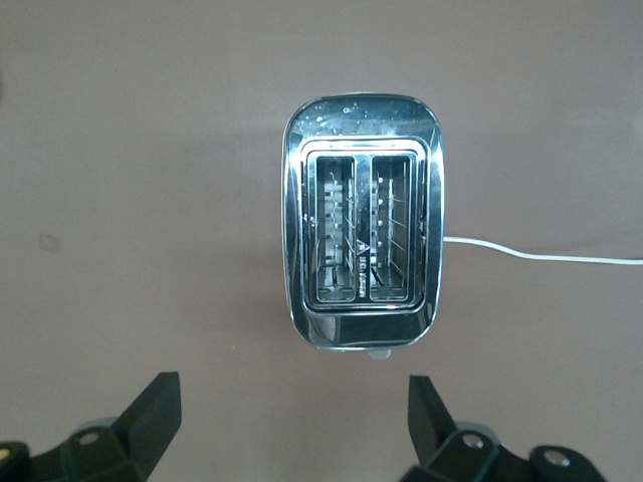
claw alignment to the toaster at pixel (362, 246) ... 5 cm to the right; 3 cm up.
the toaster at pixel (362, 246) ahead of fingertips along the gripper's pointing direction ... 22 cm.
